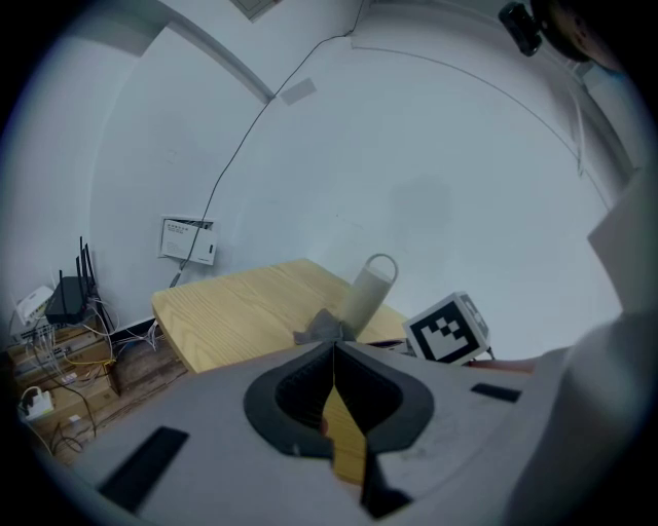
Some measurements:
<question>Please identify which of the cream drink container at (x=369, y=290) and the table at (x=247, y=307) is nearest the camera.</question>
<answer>The cream drink container.</answer>
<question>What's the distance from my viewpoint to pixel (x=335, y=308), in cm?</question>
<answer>44.1 cm.</answer>
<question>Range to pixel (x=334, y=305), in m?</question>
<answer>0.454 m.</answer>
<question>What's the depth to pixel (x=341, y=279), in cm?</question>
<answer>68.3 cm.</answer>
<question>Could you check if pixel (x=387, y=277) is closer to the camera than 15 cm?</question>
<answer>No.</answer>
